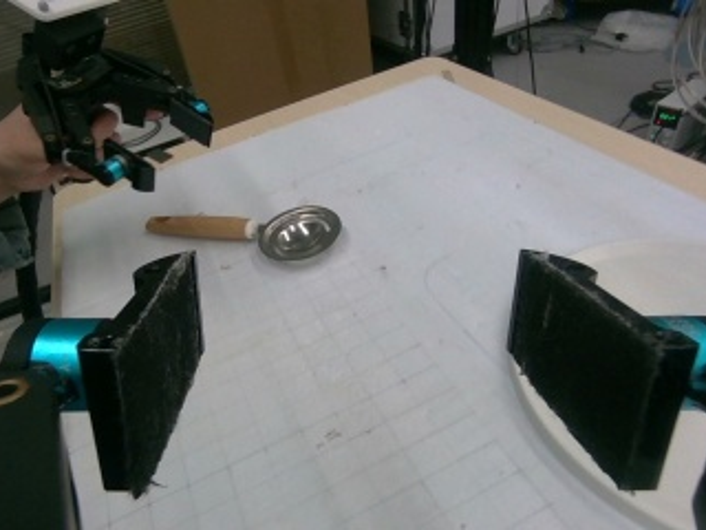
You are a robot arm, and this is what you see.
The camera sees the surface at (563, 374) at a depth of 0.09 metres.
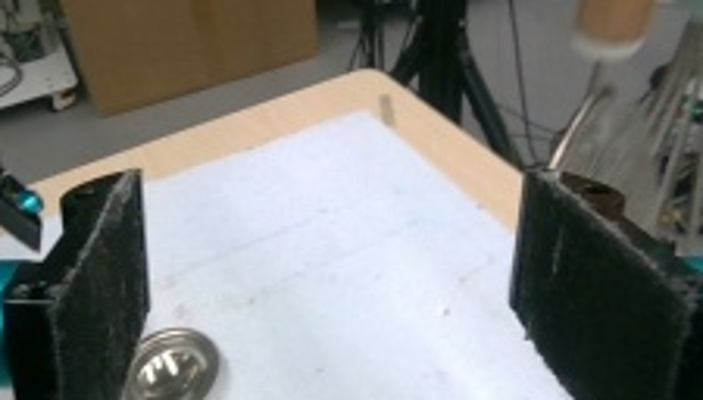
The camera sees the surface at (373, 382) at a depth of 0.46 metres.
